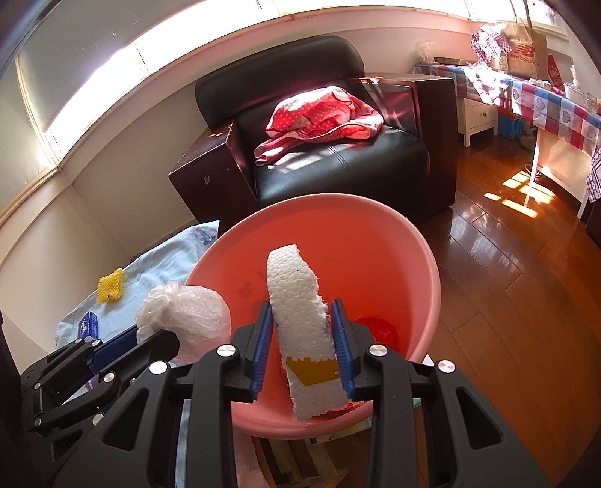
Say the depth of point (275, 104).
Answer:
That's 860 mm.
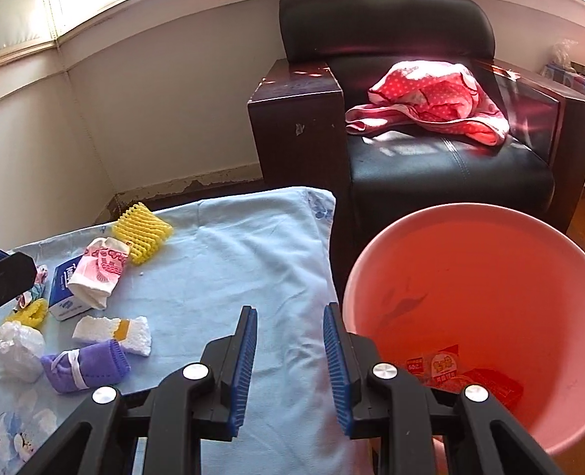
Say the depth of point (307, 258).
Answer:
That's 280 mm.
